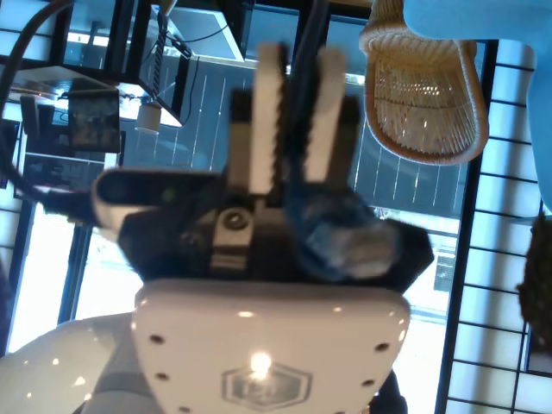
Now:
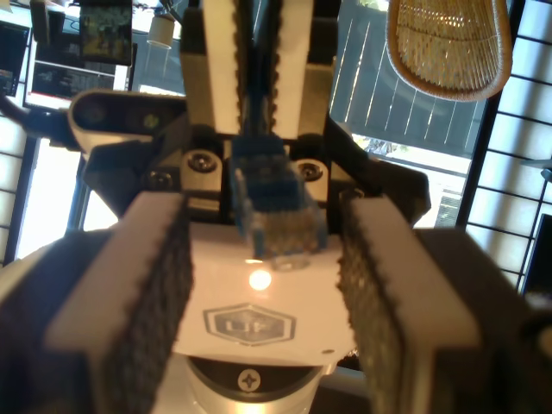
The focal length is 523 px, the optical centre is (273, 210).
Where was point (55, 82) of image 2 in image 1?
[46, 172]
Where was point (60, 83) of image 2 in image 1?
[51, 172]
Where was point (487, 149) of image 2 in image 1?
[475, 209]
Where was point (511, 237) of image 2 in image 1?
[509, 296]
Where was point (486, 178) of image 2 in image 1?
[476, 238]
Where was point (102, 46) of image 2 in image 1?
[91, 135]
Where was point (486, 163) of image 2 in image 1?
[476, 223]
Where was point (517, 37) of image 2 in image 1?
[491, 102]
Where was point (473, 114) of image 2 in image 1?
[457, 177]
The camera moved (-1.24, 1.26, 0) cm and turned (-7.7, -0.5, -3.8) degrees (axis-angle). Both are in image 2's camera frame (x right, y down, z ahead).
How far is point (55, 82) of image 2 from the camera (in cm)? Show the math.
Same point in image 1: (46, 172)
Lens distortion: small
With the camera's turn undone = (46, 172) rotated by (7.7, 0.5, 3.8) degrees = (52, 85)
Parallax in x = 52 - 55 = -3 px, too small to triangulate
Depth ≈ 210.9 cm
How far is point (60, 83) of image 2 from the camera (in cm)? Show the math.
Same point in image 1: (51, 172)
Lens distortion: small
With the camera's turn undone = (51, 172) rotated by (7.7, 0.5, 3.8) degrees = (57, 86)
Parallax in x = 57 - 60 = -3 px, too small to triangulate
Depth ≈ 210.3 cm
